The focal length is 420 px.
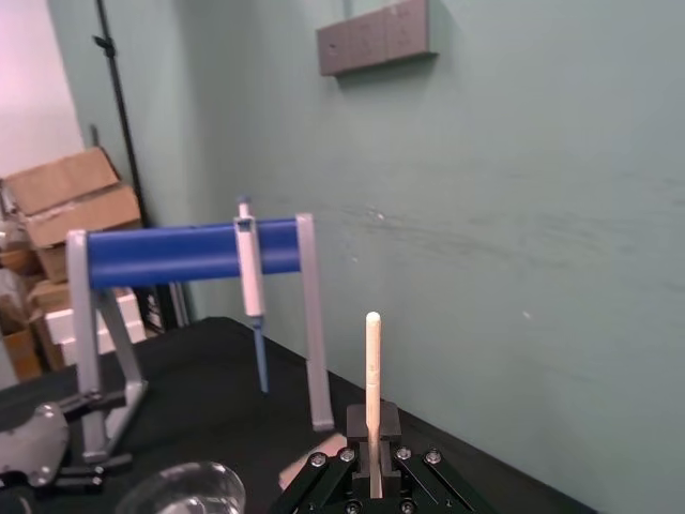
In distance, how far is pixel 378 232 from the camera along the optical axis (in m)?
0.909

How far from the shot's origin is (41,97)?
225.1 centimetres

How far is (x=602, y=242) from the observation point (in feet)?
1.967

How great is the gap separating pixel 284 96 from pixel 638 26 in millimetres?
728

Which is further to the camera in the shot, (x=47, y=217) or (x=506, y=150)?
(x=47, y=217)

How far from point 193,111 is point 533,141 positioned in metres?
1.113

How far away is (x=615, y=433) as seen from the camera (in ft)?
2.140

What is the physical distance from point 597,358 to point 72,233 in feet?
2.472

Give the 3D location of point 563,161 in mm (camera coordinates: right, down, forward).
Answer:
(317, -150, 612)

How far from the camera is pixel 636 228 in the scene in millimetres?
566

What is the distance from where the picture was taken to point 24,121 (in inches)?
87.41

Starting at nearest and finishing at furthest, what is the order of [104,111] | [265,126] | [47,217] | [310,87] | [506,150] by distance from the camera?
1. [506,150]
2. [310,87]
3. [265,126]
4. [47,217]
5. [104,111]

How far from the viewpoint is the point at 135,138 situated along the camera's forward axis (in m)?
1.782

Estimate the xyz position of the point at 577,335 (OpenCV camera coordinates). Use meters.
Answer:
(0.362, 0.113, 0.657)

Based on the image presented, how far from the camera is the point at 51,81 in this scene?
2271 millimetres

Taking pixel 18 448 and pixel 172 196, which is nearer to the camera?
pixel 18 448

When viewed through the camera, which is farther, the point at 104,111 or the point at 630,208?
the point at 104,111

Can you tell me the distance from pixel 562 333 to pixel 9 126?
2727 millimetres

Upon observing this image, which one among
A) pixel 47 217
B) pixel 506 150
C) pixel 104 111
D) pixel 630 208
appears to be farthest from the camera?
pixel 104 111

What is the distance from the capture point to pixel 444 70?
709 millimetres

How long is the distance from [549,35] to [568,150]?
16.1cm

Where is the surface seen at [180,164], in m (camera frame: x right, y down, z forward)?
(-0.605, -0.362, 1.526)

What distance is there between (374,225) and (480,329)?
0.308 m
